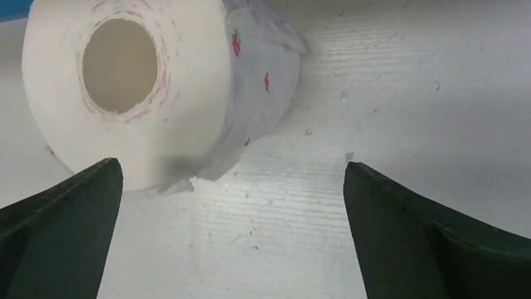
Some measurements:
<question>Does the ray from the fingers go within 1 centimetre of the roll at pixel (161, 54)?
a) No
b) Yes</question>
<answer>a) No</answer>
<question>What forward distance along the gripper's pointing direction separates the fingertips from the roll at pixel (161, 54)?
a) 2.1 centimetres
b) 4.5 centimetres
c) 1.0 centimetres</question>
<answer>b) 4.5 centimetres</answer>
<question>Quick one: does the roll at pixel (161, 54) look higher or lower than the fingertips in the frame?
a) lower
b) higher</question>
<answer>b) higher</answer>
